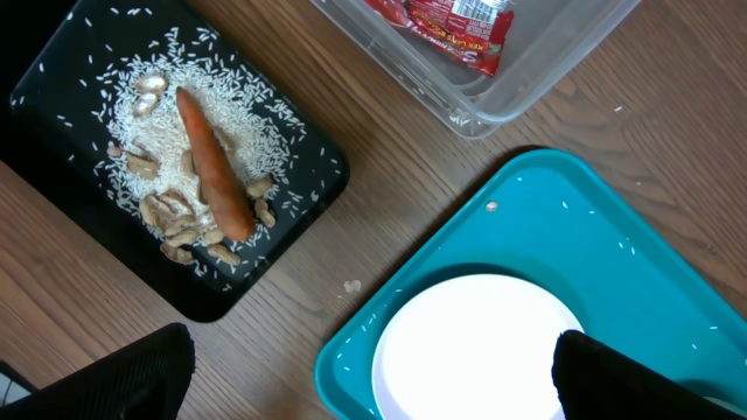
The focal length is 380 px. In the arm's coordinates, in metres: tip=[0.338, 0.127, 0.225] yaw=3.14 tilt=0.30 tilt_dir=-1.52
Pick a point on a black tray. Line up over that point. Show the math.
Black tray: pixel (40, 144)
Going straight down, the gripper lands at: (377, 208)
Offset right in the picture ~ -0.286 m
Offset up in the picture ~ 0.052 m
Picture right, in the arm's axes = (cos(yaw), sin(yaw)) = (cos(3.14), sin(3.14)) = (-1.000, 0.002)
Picture up, in the arm's axes = (-sin(yaw), cos(yaw)) = (-0.002, -1.000)
Move = offset right * picture right + offset up * picture up = -0.286 * (-1.000, 0.002) + 0.052 * (-0.002, -1.000) = (0.286, -0.053) m
Goal = tip + move = (0.338, 0.127) + (0.286, -0.053) = (0.624, 0.074) m
Distance to move = sqrt(0.286**2 + (-0.053)**2) = 0.291 m
Lined up before moving (within 0.02 m)? 0.291 >= 0.02, so no
